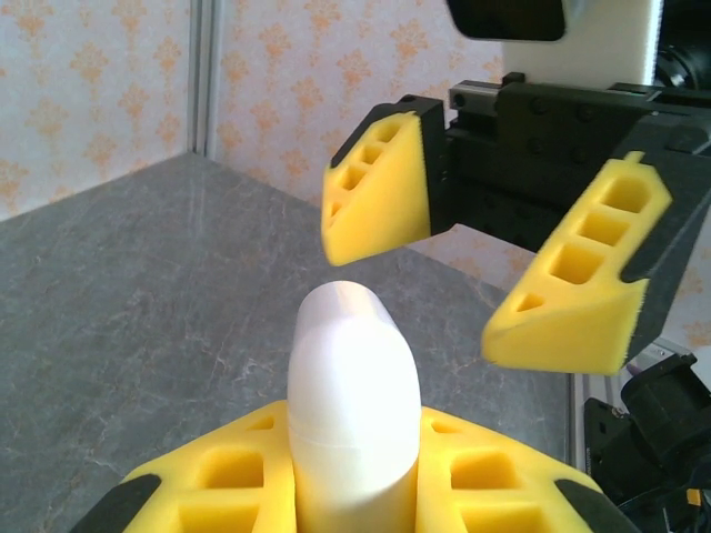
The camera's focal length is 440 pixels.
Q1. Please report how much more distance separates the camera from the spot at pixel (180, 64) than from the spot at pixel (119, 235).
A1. ~6.5 inches

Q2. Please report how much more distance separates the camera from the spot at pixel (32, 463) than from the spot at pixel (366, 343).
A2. ~10.4 inches

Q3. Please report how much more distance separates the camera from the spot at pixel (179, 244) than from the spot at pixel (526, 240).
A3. ~15.5 inches

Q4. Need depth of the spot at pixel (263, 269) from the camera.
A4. ~22.8 inches

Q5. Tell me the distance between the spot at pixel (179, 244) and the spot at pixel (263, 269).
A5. ~4.6 inches

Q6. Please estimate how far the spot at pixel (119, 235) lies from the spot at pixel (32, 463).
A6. ~12.1 inches

